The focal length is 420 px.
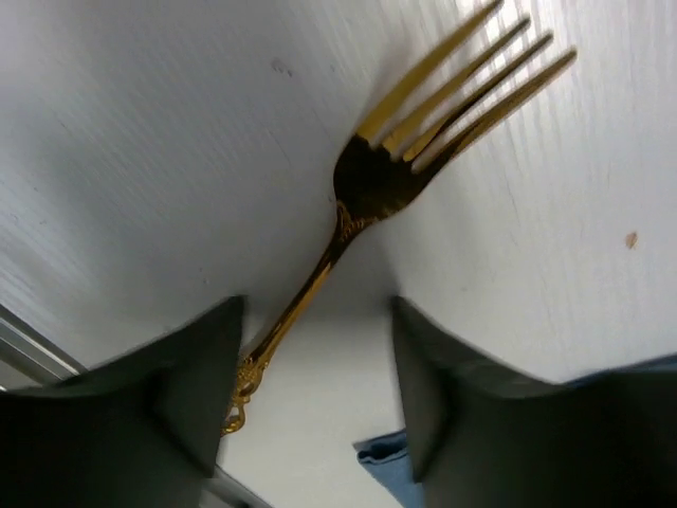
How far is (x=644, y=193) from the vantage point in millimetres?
121

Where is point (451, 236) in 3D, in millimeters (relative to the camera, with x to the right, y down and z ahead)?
(38, -7, 130)

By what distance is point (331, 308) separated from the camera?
14.8 cm

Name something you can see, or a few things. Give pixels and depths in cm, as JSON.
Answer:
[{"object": "placemat", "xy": [386, 460], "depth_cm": 20.7}, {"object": "fork", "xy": [370, 180], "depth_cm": 11.7}]

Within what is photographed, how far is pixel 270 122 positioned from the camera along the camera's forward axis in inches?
4.27

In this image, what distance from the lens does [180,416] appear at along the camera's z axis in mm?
88

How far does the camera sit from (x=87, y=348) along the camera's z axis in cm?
16.2

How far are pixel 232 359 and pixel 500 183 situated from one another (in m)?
0.097

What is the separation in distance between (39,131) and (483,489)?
5.17 inches

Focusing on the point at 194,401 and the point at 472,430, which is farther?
the point at 194,401

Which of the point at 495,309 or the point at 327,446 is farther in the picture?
the point at 327,446

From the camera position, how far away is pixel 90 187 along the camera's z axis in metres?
0.120

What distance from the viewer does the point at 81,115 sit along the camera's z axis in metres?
0.107

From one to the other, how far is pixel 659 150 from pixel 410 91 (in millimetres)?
72

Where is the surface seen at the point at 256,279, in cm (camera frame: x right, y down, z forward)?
(-2.5, 0.7, 14.0)

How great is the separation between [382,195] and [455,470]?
0.240ft

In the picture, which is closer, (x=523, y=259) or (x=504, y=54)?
(x=504, y=54)

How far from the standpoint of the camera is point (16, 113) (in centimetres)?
10.7
